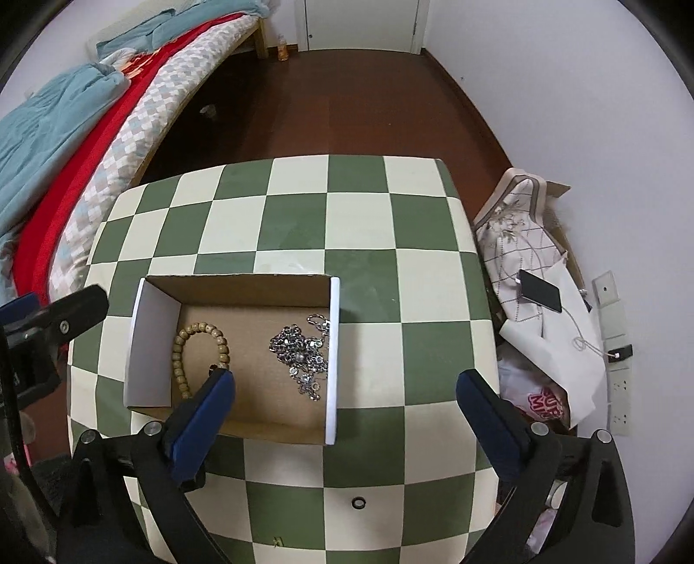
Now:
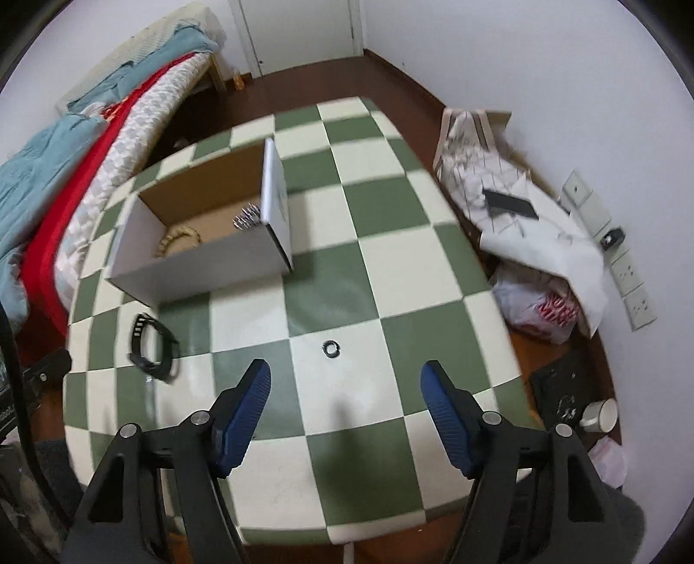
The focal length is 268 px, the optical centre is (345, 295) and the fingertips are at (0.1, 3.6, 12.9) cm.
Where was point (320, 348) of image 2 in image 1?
[350, 501]
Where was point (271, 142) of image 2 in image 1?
[338, 279]
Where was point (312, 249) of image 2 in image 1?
[356, 407]
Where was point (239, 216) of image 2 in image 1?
[279, 342]
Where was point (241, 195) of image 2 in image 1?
[283, 307]
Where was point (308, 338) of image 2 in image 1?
[340, 492]
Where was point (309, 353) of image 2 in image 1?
[339, 504]
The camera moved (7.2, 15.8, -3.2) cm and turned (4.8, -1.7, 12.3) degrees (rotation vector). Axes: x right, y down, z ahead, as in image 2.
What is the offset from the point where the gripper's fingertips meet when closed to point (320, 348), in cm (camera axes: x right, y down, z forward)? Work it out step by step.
In image 1: (350, 501)
Lens distortion: too large to triangulate
Estimated depth ≈ 21.0 cm
Right of the camera = (x - centre x) · depth / focal length = (320 - 345) · 21.0 / 268 = -2.0 cm
Down from the camera = (y - centre y) · depth / focal length = (348 - 295) · 21.0 / 268 = 4.2 cm
Offset = (right, down, depth) - fingertips = (-2.0, 4.2, 21.0) - (0.1, 3.6, 12.9) = (-2.1, 0.6, 8.1) cm
Between the fingers? no
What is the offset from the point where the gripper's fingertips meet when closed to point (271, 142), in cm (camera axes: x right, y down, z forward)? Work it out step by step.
In image 1: (338, 279)
Lens distortion: too large to triangulate
Estimated depth ≈ 22.1 cm
Right of the camera ≈ -7.1 cm
Down from the camera ≈ -14.8 cm
Offset = (right, down, depth) - fingertips = (-7.1, -14.8, 22.1) - (0.1, 3.6, 12.9) = (-7.2, -18.4, 9.2) cm
Between the fingers? no
